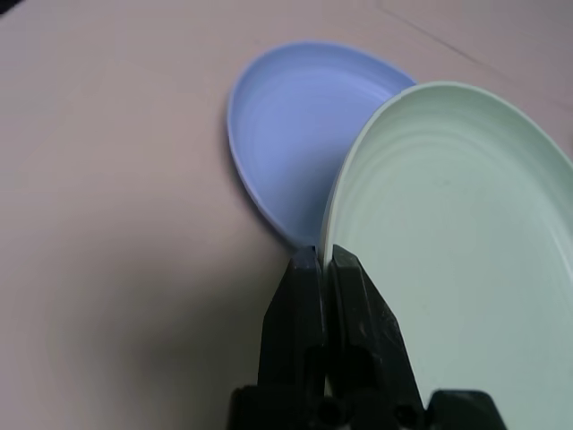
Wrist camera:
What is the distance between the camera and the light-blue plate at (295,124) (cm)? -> 24.2 cm
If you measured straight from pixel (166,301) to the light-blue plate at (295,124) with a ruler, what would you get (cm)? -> 14.3 cm
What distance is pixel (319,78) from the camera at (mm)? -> 271 mm
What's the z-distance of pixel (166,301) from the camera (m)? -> 0.170 m
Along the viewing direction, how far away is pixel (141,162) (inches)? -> 7.9 in
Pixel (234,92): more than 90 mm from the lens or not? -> yes
